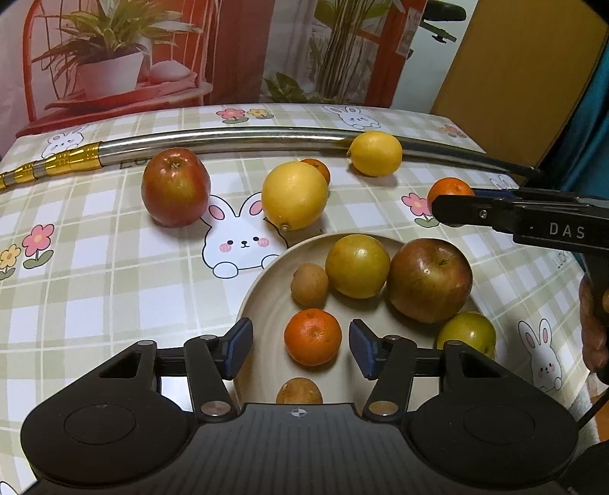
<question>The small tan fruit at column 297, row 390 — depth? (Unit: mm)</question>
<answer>Approximately 144 mm</answer>
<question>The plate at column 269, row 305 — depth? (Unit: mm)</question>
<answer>Approximately 189 mm</answer>
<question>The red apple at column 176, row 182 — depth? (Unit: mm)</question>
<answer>Approximately 193 mm</answer>
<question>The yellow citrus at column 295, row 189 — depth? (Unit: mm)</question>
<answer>Approximately 214 mm</answer>
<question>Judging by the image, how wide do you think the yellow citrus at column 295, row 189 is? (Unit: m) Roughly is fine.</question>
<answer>Approximately 0.05 m</answer>
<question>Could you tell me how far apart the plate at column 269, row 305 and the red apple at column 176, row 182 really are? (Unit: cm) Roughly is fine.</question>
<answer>Approximately 11 cm</answer>
